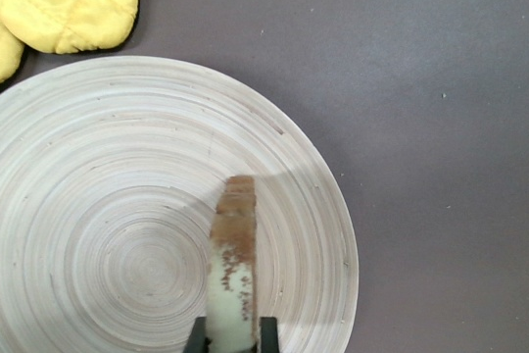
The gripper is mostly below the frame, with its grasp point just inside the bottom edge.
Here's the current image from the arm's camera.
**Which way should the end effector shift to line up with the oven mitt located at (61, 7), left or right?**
left

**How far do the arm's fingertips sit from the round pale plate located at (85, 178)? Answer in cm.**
16.9

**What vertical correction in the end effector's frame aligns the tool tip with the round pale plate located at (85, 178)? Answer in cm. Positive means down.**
-6.2

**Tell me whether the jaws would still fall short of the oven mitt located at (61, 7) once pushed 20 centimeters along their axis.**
No

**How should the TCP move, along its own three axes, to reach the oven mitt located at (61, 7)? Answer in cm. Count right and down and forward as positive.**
-12.0, -17.6, 10.7

